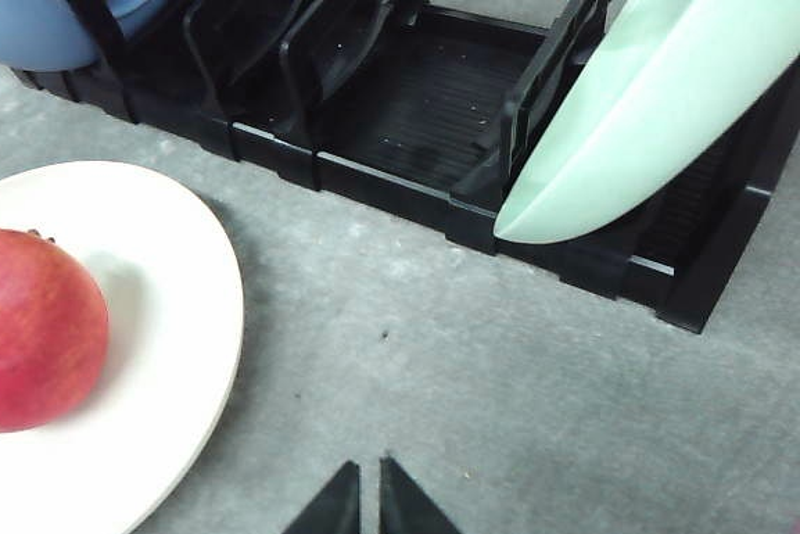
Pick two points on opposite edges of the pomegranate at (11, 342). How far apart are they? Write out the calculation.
True size ≈ 7.5 cm
Opposite edges: (11, 229), (11, 432)
Apparent size = 432 - 229 = 203 px
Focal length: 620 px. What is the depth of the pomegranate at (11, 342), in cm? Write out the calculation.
Distance from the camera = focal length * true size / apparent size = 620 * 7.5 / 203 = 22.9 cm
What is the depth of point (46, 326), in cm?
22.6
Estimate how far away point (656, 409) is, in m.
0.222
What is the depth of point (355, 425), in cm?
24.1
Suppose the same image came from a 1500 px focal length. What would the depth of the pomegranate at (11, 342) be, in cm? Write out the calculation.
Distance from the camera = focal length * true size / apparent size = 1500 * 7.5 / 203 = 55.4 cm
